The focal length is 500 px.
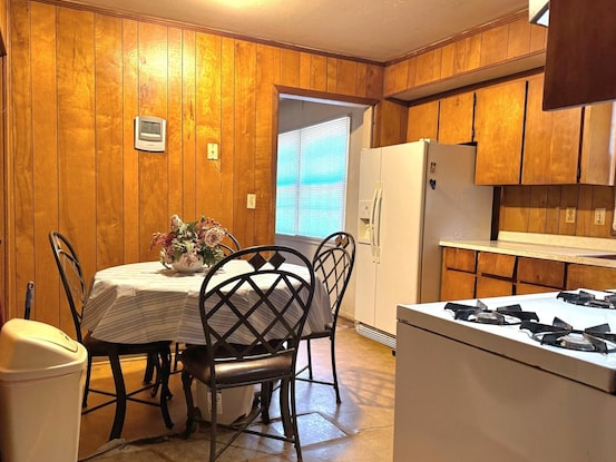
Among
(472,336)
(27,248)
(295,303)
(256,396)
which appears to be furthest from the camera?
(27,248)

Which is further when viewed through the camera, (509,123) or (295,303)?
(509,123)

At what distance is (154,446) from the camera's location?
2.26 metres

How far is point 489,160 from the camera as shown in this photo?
3714mm

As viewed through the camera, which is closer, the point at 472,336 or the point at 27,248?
the point at 472,336

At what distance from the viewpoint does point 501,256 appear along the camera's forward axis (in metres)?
3.20

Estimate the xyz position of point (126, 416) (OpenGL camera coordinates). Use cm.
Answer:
(-95, -97, -258)

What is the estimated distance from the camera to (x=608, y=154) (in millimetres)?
3072

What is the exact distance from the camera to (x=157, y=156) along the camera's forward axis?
12.0ft

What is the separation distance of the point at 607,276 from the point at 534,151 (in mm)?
1109

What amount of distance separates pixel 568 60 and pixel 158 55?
3240mm

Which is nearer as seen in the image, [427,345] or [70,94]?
[427,345]

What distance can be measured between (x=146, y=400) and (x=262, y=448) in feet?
2.87

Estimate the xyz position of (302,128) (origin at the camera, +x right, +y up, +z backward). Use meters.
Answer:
(-0.06, 1.19, -5.83)

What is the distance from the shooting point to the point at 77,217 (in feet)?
11.3

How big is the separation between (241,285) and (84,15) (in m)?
2.46

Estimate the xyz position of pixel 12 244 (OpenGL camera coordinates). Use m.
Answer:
(-1.93, -0.09, -3.27)

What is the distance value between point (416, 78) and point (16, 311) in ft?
11.3

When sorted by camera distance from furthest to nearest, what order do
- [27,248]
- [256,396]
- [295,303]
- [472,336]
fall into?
1. [27,248]
2. [256,396]
3. [295,303]
4. [472,336]

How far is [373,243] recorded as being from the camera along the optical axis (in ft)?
13.5

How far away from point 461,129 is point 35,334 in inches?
131

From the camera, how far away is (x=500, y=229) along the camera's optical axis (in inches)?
155

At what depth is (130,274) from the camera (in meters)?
2.52
